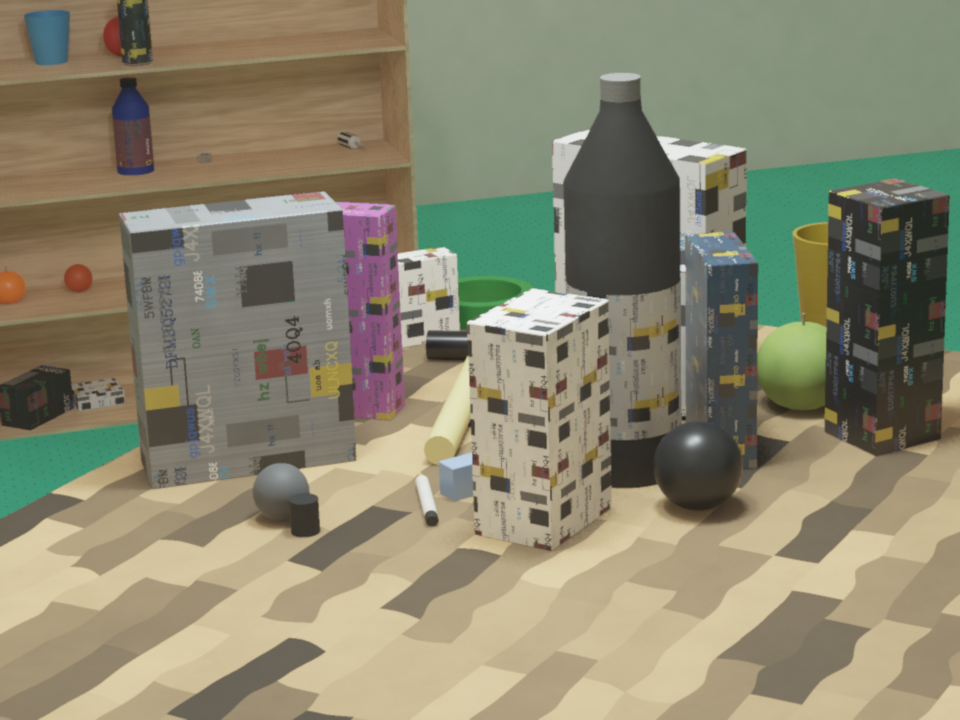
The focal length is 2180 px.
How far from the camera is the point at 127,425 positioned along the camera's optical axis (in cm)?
393.6

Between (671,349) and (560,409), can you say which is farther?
(671,349)

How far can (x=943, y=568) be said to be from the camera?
1.52 meters

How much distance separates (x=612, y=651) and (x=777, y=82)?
425.3 cm

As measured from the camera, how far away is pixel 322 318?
170.3 centimetres

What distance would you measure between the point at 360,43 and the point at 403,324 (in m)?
1.98

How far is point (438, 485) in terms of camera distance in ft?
5.55

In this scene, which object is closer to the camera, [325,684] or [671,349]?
[325,684]

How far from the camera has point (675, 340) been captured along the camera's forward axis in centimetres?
165.8

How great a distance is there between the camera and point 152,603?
1506 millimetres

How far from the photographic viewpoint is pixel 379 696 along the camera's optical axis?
1364mm

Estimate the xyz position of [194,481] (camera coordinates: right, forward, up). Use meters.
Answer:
(-0.224, 1.712, -0.095)

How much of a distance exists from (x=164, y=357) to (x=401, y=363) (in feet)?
0.81

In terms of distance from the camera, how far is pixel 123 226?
1674 mm

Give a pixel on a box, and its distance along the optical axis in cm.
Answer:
[239, 337], 168.7 cm

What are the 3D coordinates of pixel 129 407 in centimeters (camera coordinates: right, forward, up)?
(-64.4, 400.7, -8.7)

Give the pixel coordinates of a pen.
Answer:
[427, 500]

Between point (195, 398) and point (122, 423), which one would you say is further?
point (122, 423)

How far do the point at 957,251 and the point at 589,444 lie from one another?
3.38 metres
